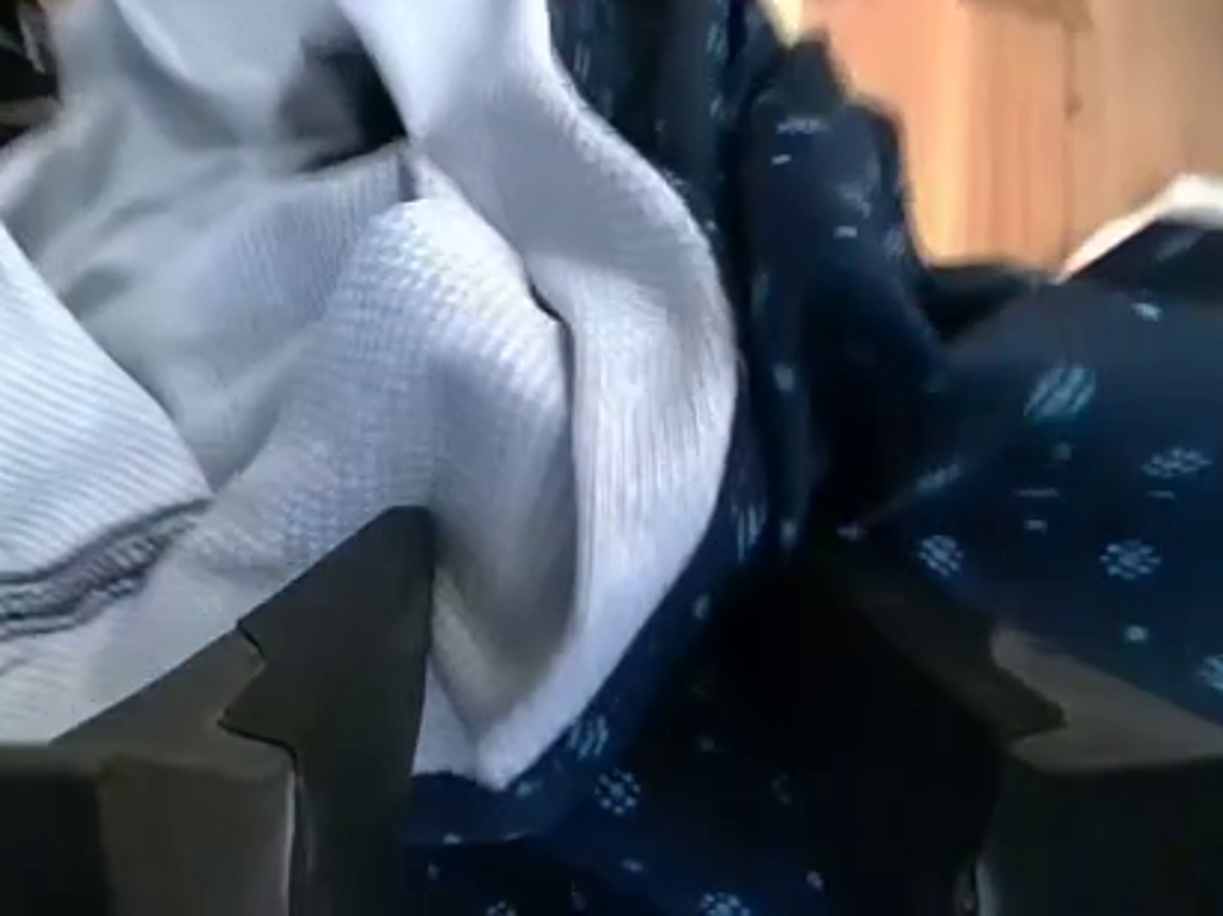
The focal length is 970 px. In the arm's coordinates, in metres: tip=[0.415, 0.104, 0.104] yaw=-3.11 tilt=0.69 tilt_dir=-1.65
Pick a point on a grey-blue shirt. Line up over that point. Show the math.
Grey-blue shirt: at (388, 367)
Spot straight below the gripper: (576, 547)
Error right in the image ~ -0.022 m
Error up in the image ~ 0.018 m
Image right, in the arm's axes = (cos(yaw), sin(yaw)) = (cos(-3.11), sin(-3.11)) = (-1.000, -0.032)
Image up, in the arm's axes = (-sin(yaw), cos(yaw)) = (0.032, -1.000)
Move = error right * image right + error up * image up = -0.022 * (-1.000, -0.032) + 0.018 * (0.032, -1.000) = (0.023, -0.017) m
New position = tip + move = (0.415, 0.104) + (0.023, -0.017) = (0.438, 0.087) m
Length of the move = sqrt(0.023**2 + (-0.017)**2) = 0.029 m
Lined up to begin with (within 0.02 m)? 0.029 >= 0.02, so no
